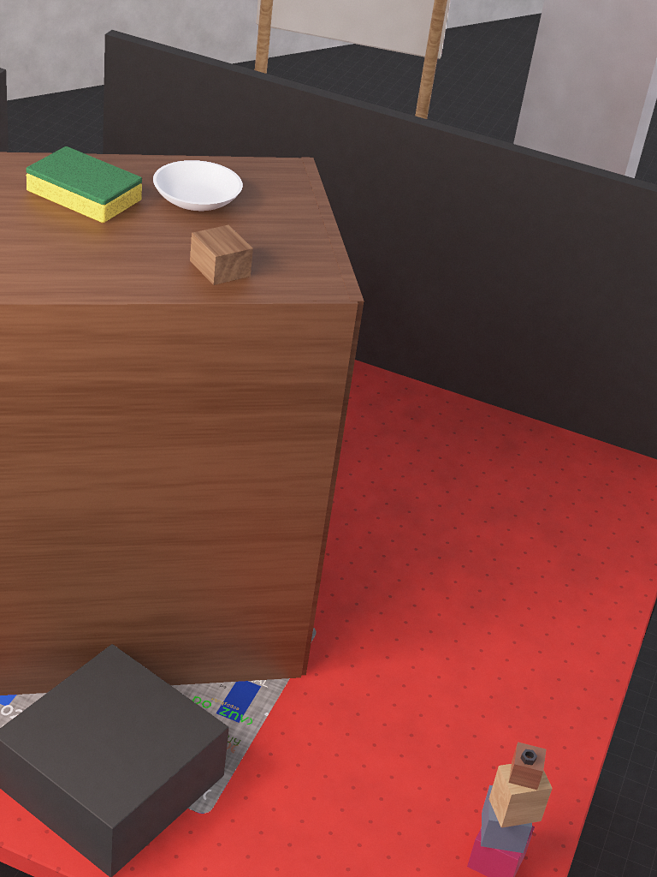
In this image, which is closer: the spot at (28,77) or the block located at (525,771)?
The block located at (525,771), it seems.
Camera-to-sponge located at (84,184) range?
Its depth is about 1.35 m.
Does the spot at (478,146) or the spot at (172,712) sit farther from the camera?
The spot at (478,146), by depth.
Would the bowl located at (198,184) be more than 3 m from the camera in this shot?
no
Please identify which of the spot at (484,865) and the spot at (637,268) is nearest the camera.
Going with the spot at (484,865).
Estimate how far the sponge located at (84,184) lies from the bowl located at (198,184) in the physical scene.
Around 0.12 m.
